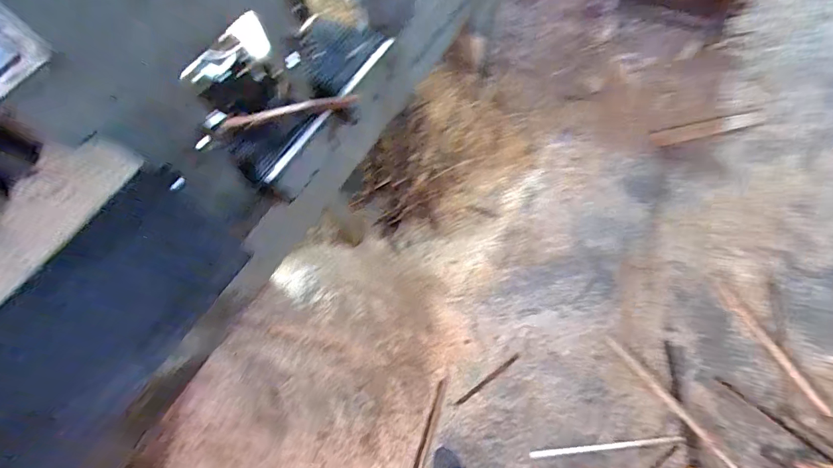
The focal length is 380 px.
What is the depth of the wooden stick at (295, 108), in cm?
71.9
